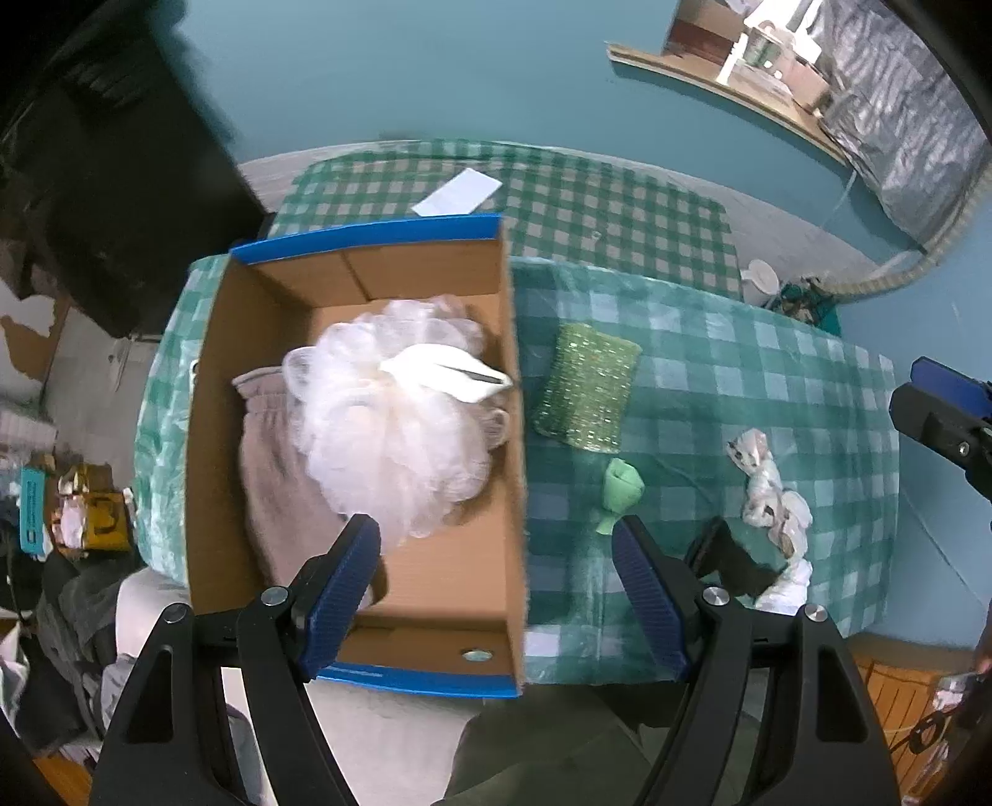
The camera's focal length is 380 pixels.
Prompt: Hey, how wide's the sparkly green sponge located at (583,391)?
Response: 7.4 cm.

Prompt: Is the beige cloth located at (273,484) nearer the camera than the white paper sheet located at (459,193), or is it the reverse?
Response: The beige cloth.

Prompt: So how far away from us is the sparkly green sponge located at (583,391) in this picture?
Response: 31.0 cm.

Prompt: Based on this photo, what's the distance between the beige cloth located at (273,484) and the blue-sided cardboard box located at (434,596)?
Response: 15.7 cm.

